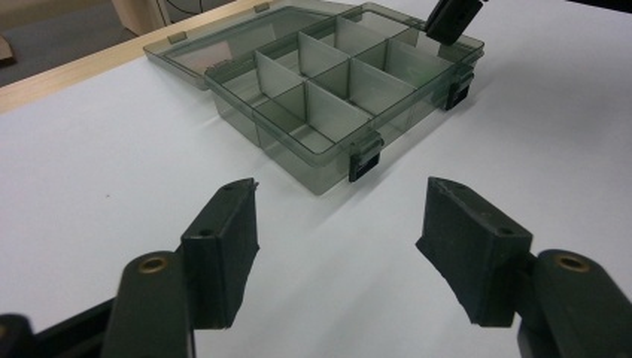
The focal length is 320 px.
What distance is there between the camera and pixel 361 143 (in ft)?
0.677

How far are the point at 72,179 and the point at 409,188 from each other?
241 mm

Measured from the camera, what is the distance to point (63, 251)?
19.4 cm

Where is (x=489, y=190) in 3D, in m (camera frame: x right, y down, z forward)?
(0.120, 0.008, 0.222)

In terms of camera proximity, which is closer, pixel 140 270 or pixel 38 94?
pixel 140 270

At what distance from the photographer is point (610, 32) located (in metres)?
0.376

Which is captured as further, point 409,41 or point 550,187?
point 409,41

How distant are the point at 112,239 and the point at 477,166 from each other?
25.2 centimetres

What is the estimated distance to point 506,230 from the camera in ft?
0.229

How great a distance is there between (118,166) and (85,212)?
0.140 ft

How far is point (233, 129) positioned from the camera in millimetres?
268

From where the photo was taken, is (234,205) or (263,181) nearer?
(234,205)

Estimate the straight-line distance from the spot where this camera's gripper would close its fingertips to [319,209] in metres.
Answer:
0.100

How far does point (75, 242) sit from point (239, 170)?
0.110 m

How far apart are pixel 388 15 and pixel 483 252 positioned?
0.306m

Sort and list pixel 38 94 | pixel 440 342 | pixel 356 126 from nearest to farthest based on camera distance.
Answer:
pixel 440 342 → pixel 356 126 → pixel 38 94

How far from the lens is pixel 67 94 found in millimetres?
304

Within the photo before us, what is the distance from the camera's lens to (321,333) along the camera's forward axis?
16.1 cm

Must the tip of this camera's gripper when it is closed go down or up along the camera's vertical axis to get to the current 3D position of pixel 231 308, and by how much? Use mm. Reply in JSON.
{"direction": "down", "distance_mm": 22}

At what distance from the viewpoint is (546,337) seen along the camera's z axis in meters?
0.060

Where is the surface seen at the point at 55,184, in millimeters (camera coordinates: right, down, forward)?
(-186, 4, 230)

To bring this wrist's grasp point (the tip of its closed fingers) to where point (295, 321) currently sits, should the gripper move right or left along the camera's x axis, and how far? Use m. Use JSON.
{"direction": "left", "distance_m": 0.020}

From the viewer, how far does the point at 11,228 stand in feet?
0.672

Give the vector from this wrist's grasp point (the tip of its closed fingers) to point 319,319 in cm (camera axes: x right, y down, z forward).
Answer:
(-0.7, 6.5, 5.2)

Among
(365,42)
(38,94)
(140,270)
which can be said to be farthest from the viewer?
(38,94)

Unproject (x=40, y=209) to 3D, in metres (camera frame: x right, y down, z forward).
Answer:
(-0.184, 0.020, 0.215)

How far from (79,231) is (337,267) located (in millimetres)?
164
